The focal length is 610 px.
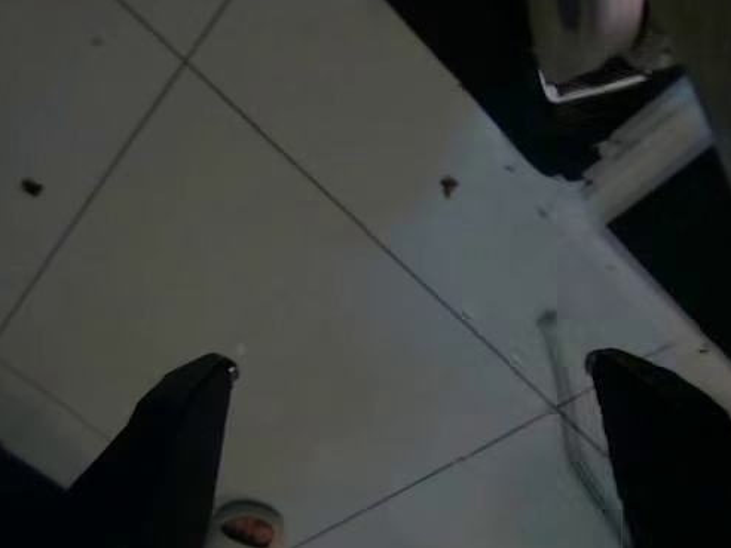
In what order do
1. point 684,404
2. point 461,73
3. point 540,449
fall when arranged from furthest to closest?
1. point 540,449
2. point 461,73
3. point 684,404

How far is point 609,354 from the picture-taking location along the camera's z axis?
104 mm

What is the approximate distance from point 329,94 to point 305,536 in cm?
61.8

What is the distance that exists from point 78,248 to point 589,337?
57.9 cm

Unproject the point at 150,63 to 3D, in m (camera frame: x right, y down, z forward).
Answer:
(-0.200, -0.197, 0.570)

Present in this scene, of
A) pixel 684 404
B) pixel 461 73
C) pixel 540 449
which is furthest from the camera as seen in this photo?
pixel 540 449

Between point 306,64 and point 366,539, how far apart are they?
0.624 meters

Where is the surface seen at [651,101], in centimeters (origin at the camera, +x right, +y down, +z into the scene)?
(22.0, -13.3, 46.5)

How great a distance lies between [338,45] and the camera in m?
0.514

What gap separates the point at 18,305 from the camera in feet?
2.587

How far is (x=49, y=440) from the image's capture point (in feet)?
2.910

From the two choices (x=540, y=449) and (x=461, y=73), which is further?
(x=540, y=449)

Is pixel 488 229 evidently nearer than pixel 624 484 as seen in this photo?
No

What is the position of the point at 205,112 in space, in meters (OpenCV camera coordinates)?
(-0.151, -0.153, 0.578)

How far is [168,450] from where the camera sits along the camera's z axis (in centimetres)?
7.6

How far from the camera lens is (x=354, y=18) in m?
0.500

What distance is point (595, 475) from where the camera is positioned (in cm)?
66.7

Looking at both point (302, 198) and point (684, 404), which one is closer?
point (684, 404)

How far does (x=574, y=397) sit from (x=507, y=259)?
189mm

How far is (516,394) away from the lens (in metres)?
0.640

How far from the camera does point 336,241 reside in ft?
1.985

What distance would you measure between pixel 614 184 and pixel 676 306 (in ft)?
0.434

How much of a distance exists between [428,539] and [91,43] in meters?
0.699
